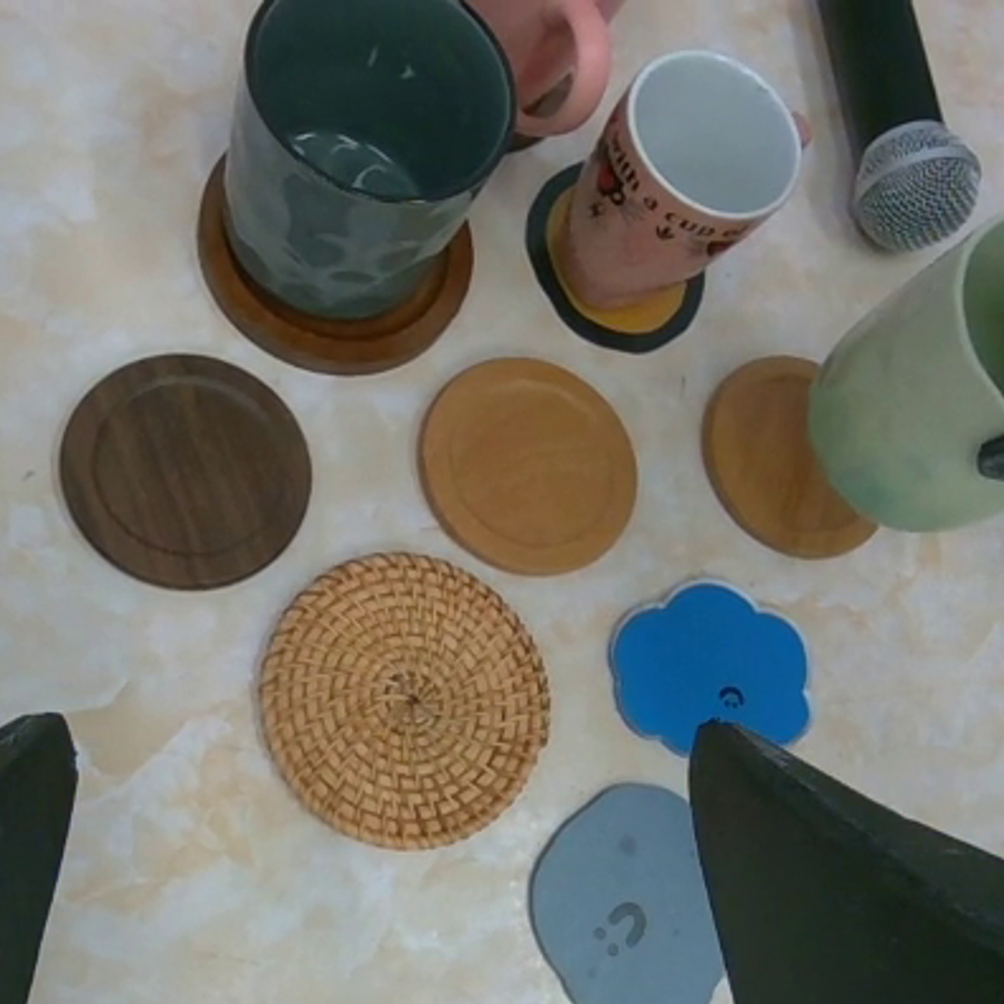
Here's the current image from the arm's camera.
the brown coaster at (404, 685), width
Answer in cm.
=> 10.6 centimetres or so.
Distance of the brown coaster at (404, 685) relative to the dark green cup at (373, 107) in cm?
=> Roughly 21.4 centimetres.
